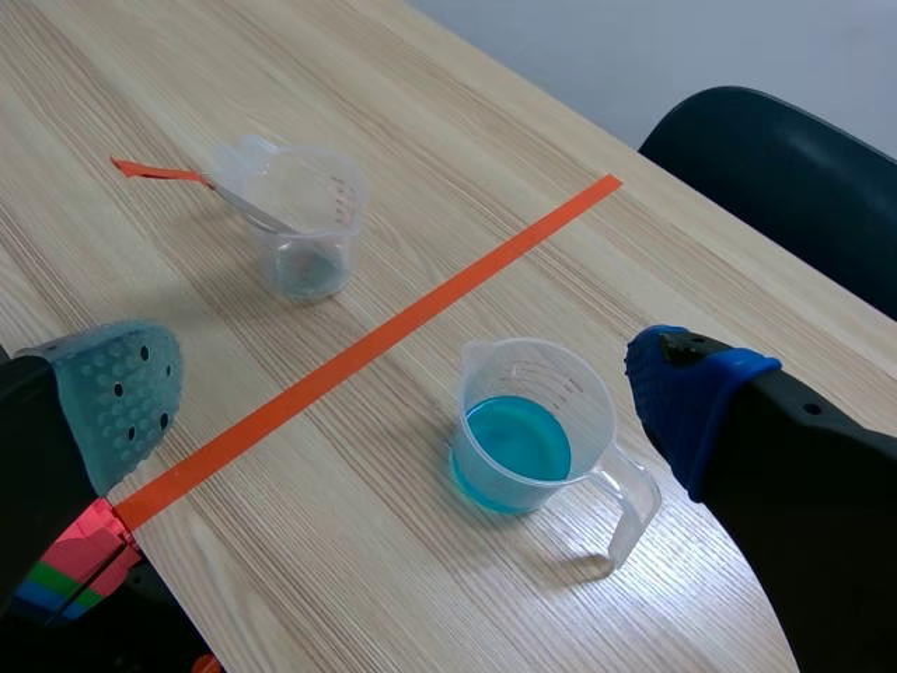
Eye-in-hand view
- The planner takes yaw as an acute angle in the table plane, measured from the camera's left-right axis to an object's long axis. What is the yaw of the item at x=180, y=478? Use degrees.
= 45
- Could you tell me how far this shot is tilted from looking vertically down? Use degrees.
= 36
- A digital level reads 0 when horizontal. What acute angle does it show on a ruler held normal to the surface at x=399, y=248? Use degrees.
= 90
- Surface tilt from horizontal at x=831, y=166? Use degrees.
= 42
